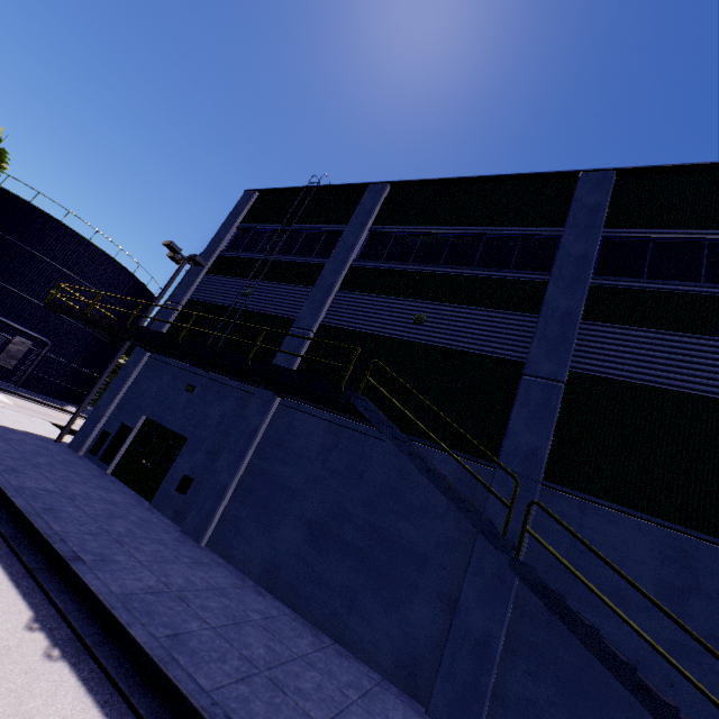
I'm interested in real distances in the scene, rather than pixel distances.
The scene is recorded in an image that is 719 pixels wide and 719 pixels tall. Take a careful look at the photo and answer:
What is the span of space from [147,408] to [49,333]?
21.0 meters

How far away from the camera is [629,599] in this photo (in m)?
6.73

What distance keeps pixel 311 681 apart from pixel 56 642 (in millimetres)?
3971

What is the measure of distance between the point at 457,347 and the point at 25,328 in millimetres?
31889

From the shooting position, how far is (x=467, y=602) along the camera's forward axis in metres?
7.45

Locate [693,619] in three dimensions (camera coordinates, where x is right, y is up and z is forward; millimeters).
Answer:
(5865, -4564, 6309)

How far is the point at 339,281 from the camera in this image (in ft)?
44.7

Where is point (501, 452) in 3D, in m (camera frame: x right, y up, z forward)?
(3.38, -2.21, 8.56)

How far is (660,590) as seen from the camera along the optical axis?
21.8 ft

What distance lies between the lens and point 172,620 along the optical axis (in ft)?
20.2

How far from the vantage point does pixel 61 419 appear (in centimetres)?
2234

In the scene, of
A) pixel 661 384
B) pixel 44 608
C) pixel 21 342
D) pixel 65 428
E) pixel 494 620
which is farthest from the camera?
pixel 21 342

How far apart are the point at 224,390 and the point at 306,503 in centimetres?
564

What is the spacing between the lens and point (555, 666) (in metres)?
6.68

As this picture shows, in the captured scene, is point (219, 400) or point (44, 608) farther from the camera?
point (219, 400)

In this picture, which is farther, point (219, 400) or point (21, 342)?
point (21, 342)

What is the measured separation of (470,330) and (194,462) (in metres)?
10.0

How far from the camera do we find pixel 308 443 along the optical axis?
1092 cm

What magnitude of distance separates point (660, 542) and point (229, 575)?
964 centimetres

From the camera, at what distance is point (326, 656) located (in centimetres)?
735

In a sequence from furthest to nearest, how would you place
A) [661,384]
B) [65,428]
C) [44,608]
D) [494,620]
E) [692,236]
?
[65,428]
[692,236]
[661,384]
[494,620]
[44,608]

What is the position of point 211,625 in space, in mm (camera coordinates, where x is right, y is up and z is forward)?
(-2703, -4862, 6578)

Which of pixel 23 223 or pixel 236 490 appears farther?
pixel 23 223
